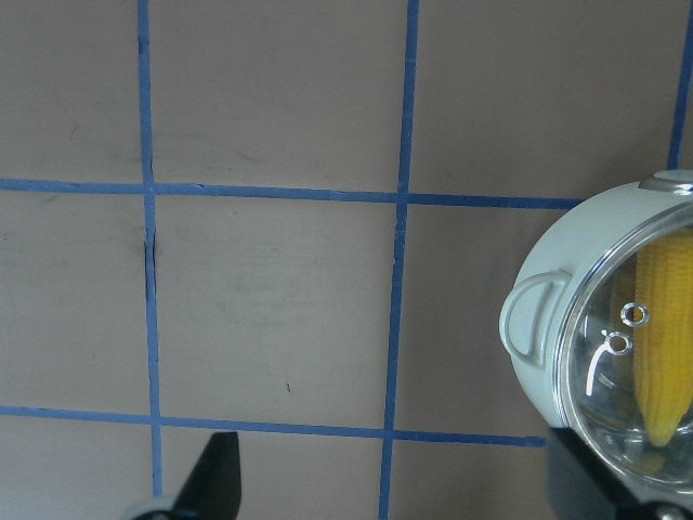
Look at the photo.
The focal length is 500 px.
(1) What's the camera depth reading for the pot at (541,281) (m)?
Solution: 0.351
(2) How far is pixel (194,254) beyond pixel (664,478) as seen from the camera (m)?
Solution: 0.089
(3) Give the depth of pixel (3,345) relative to the camera. (Unit: m)
Solution: 0.507
(4) Tell me: pixel (417,132) or pixel (222,496), which is nearer the camera?
Solution: pixel (222,496)
(5) Depth reading at pixel (10,44) (m)?
Solution: 0.456
(6) Guess how far pixel (469,137) is from the lens. (Unit: m)
Solution: 0.452
